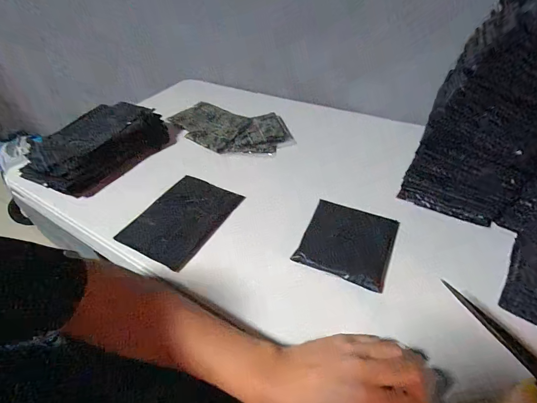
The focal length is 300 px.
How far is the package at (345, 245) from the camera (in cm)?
44.8
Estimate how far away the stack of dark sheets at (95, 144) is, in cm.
66.3
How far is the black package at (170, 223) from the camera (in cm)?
51.7
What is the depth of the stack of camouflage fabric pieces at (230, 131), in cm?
71.9
